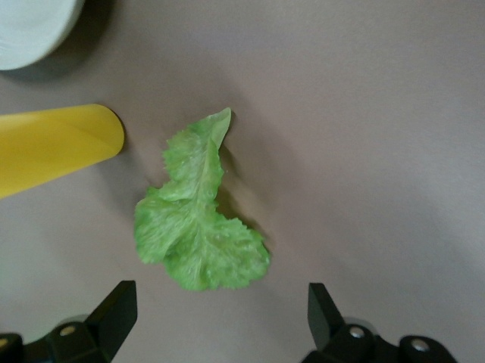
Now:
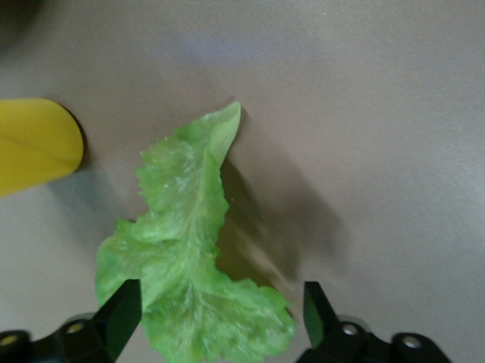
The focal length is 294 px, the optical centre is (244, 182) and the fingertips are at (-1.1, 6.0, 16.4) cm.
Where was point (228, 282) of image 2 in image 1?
[224, 220]
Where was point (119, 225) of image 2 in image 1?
[150, 190]
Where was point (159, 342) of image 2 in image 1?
[177, 273]
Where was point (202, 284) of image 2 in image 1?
[207, 224]
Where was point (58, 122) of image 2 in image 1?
[107, 121]
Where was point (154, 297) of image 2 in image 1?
[173, 240]
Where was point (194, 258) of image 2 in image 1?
[201, 209]
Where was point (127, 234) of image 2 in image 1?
[156, 195]
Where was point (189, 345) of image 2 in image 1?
[197, 274]
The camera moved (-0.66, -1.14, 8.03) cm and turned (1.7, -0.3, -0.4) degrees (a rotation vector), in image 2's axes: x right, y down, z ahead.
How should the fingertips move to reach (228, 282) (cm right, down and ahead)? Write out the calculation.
In image 1: (224, 220)
Lens distortion: small
Without the rotation = (224, 220) rotated by (-1.7, 0.3, 0.4) degrees = (225, 229)
Parallax in y = 229 − 282 = -53 px
Pixels from centre = 229 − 182 = 47 px
Depth = (focal length × move down − pixels from centre × move ahead) ÷ parallax = (294 × (-1.14) − 47 × 8.03) ÷ (-53) = (-335.16 − 377.41) ÷ (-53) = -712.57 ÷ (-53) = 13.4 cm
Right of the camera = (x − centre x) × depth ÷ focal length = (228 − 244) × 13.4 ÷ 294 = -0.7 cm
Down from the camera = (y − centre y) × depth ÷ focal length = (282 − 182) × 13.4 ÷ 294 = 4.6 cm
Offset = (right, down, depth) − fingertips = (-0.7, 4.6, 13.4) − (-1.1, 6.0, 16.4) = (0.4, -1.4, -3.0) cm
Between the fingers? maybe
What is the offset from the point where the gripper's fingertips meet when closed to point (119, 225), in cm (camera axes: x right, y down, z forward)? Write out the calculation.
In image 1: (150, 190)
Lens distortion: small
Without the rotation = (150, 190) rotated by (-1.7, 0.3, 0.4) degrees = (151, 198)
Parallax in x = 151 − 119 = 32 px
Pixels from centre = 151 − 244 = -93 px
Depth = (focal length × move right − pixels from centre × move ahead) ÷ parallax = (294 × (-0.66) − (-93) × 8.03) ÷ 32 = (-194.04 − (-746.79)) ÷ 32 = 552.75 ÷ 32 = 17.3 cm
Right of the camera = (x − centre x) × depth ÷ focal length = (119 − 244) × 17.3 ÷ 294 = -7.4 cm
Down from the camera = (y − centre y) × depth ÷ focal length = (225 − 182) × 17.3 ÷ 294 = 2.5 cm
Offset = (right, down, depth) − fingertips = (-7.4, 2.5, 17.3) − (-1.1, 6.0, 16.4) = (-6.3, -3.5, 0.9) cm
Between the fingers? no
